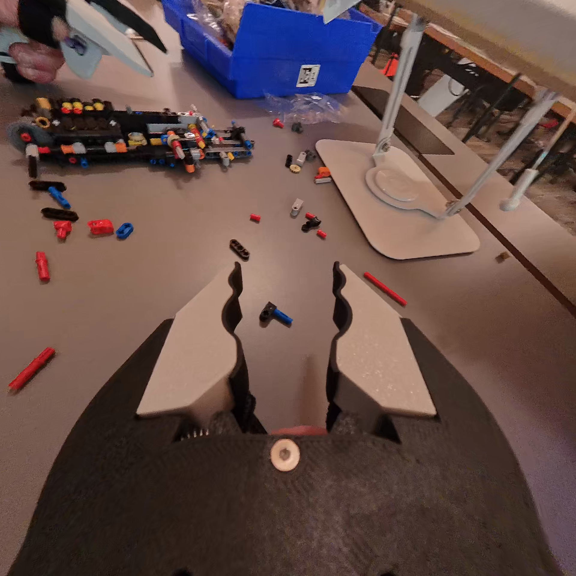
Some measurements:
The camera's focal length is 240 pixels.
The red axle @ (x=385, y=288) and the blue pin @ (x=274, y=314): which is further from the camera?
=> the red axle
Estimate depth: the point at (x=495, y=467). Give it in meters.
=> 0.051 m
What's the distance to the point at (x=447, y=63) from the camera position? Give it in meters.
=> 1.513 m
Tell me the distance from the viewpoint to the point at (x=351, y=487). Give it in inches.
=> 1.8 in
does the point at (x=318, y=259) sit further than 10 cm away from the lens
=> yes
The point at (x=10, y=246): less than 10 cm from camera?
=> no
